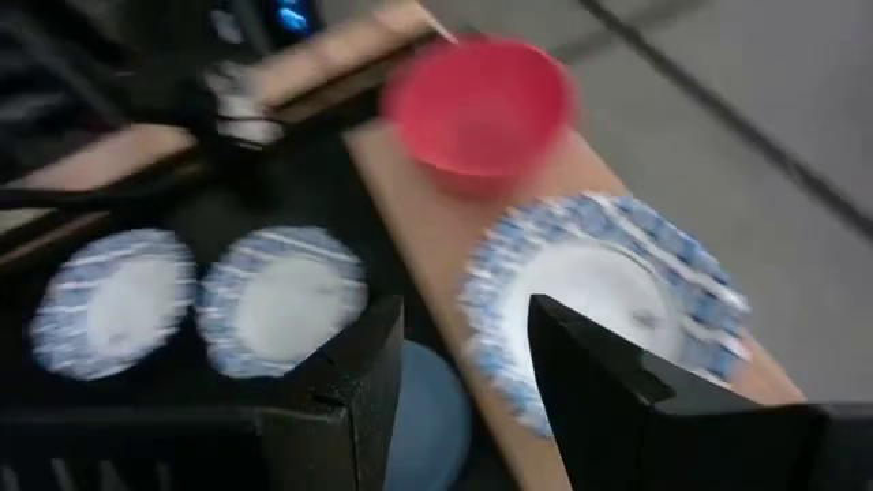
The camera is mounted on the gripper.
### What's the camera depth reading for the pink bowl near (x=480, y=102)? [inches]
16.4 inches

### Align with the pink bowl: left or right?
Right

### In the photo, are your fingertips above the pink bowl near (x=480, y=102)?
No

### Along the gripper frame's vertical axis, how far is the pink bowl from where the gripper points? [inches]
Up by 1.3 inches

